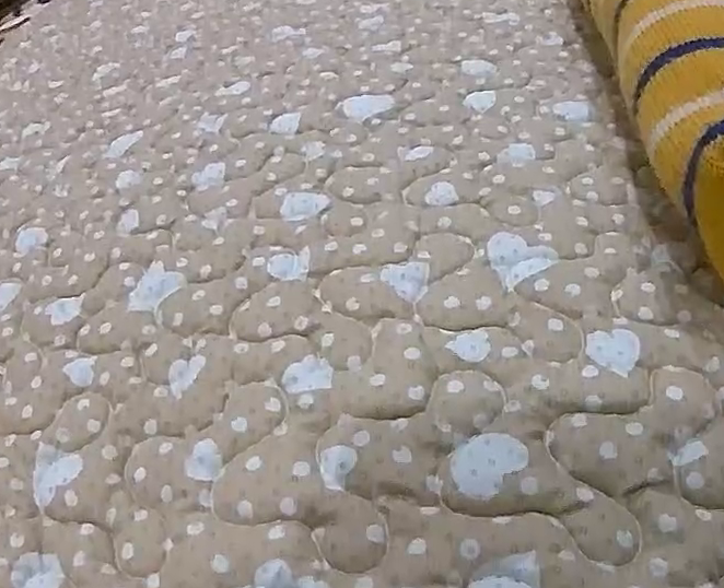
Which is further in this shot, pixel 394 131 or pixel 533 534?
pixel 394 131

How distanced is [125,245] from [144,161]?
0.162 ft

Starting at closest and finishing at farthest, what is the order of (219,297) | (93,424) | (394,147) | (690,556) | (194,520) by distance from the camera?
(690,556)
(194,520)
(93,424)
(219,297)
(394,147)

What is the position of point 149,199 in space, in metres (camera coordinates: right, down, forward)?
(-0.069, -0.032, 0.210)

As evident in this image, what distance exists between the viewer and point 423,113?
0.22 m

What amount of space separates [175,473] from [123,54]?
27.2cm

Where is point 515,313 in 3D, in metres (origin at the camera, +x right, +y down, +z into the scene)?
(0.034, 0.004, 0.147)

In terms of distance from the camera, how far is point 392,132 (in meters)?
0.21

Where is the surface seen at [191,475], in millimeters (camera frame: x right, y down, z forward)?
(-35, 35, 130)

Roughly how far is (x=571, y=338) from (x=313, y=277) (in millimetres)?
66

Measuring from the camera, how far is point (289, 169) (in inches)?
8.20

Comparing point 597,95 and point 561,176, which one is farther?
point 597,95

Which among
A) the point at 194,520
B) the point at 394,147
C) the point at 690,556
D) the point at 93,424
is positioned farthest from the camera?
the point at 394,147

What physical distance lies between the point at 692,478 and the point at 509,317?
0.05 meters

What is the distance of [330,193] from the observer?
194mm

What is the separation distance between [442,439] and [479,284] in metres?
0.04

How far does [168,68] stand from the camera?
0.30 m

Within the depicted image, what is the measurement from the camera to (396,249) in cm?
17.0

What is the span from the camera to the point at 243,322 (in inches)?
6.26

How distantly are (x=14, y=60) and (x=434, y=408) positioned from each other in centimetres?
38.2

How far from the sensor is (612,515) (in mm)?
107

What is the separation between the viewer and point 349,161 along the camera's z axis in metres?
0.21

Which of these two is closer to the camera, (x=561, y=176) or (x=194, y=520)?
(x=194, y=520)
